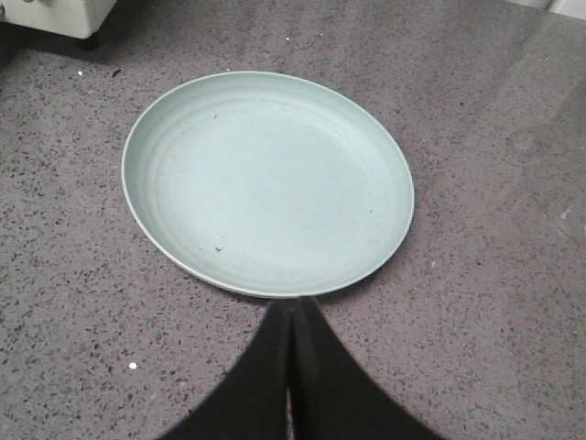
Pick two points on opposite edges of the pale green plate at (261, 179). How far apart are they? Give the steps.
Actual size ≈ 19.7 cm
Opposite edges: (123, 156), (412, 214)
Size in the image = √((412 - 123)² + (214 - 156)²) = 295 px
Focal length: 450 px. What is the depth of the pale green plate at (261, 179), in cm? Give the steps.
Depth = focal length · actual size / size in the image = 450 · 19.7 / 295 = 30.1 cm
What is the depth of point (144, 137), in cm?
31.6
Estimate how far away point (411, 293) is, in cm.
30.5
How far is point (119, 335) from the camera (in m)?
0.25
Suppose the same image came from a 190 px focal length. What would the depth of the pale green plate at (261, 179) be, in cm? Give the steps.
Depth = focal length · actual size / size in the image = 190 · 19.7 / 295 = 12.7 cm
